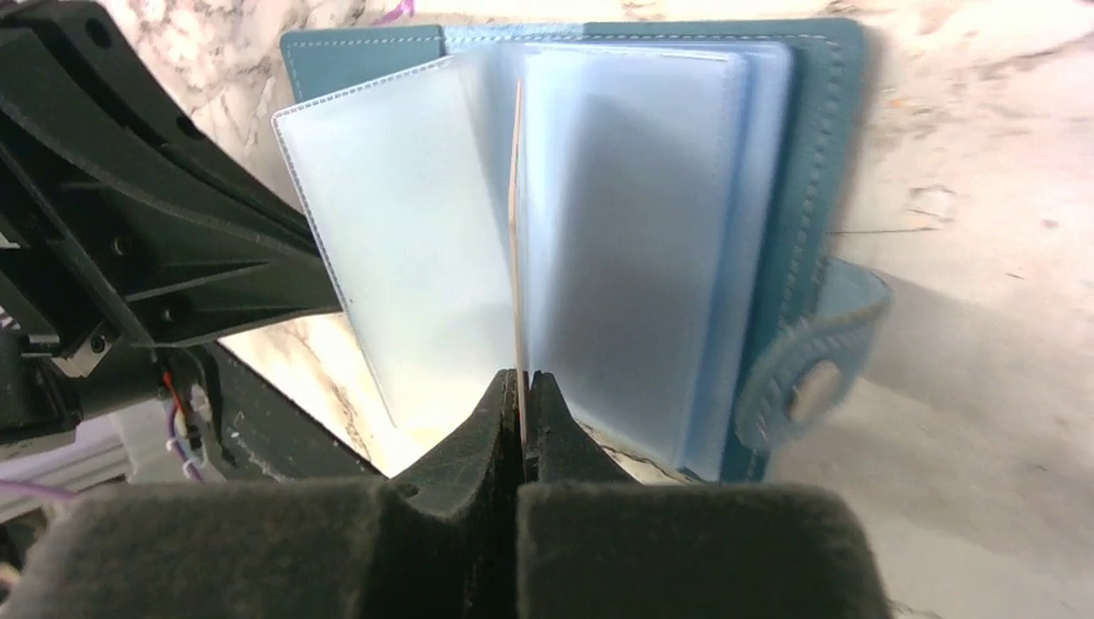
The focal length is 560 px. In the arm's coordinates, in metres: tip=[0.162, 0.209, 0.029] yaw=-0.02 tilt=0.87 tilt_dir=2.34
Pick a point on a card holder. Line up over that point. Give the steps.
Card holder: pixel (818, 303)
Going straight down, the gripper lands at: (557, 371)
Offset right in the image ≈ 0.064 m
Offset up in the image ≈ 0.030 m
Image right, in the arm's axes = (cos(yaw), sin(yaw)) = (cos(-0.02), sin(-0.02)) = (1.000, -0.020)
Image up, in the arm's axes = (-sin(yaw), cos(yaw)) = (0.020, 1.000)
Move = offset right × image right + offset up × image up = 0.064 × (1.000, -0.020) + 0.030 × (0.020, 1.000) = (0.065, 0.029) m
New position = tip + move = (0.162, 0.209) + (0.065, 0.029) = (0.227, 0.238) m
Distance to move = √(0.065² + 0.029²) = 0.071 m
Lined up to begin with (within 0.02 m)? 0.071 ≥ 0.02, so no
